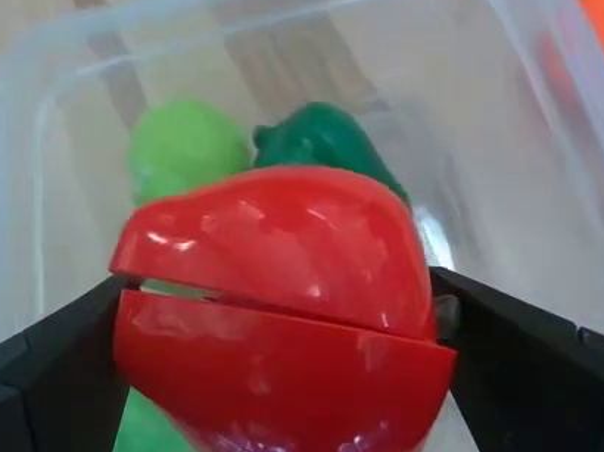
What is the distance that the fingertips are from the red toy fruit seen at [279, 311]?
0.033 meters
